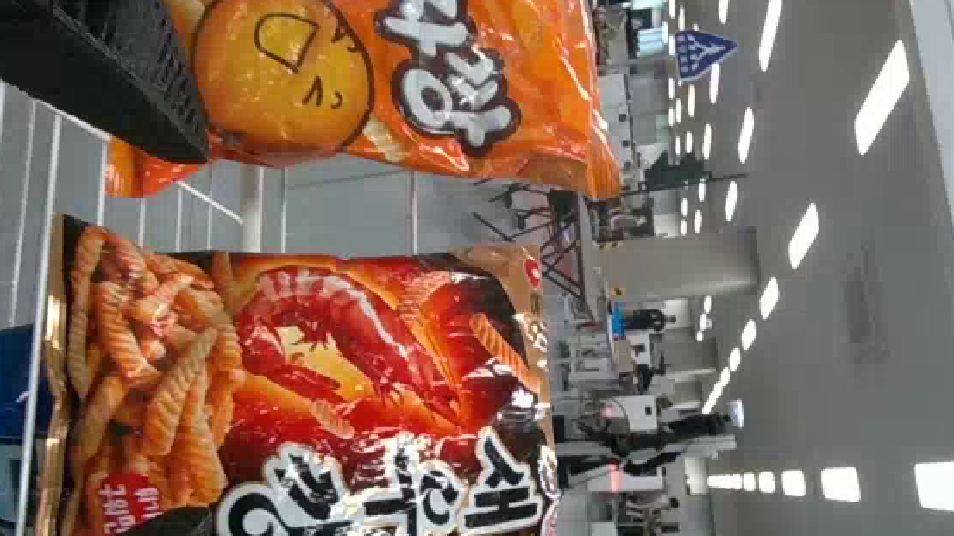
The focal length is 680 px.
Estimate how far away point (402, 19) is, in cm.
30.0
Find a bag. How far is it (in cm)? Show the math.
Pixel: (354, 405)
Edge pixels: (51, 421), (552, 453)
Span in the image = √((552 − 51)² + (453 − 421)²) = 502 px
Actual span ≈ 19.3 cm
Depth = focal length × actual span ÷ span in the image = 680 × 19.3 ÷ 502 = 26.1 cm
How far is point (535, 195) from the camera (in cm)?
544.3
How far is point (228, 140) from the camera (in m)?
0.282
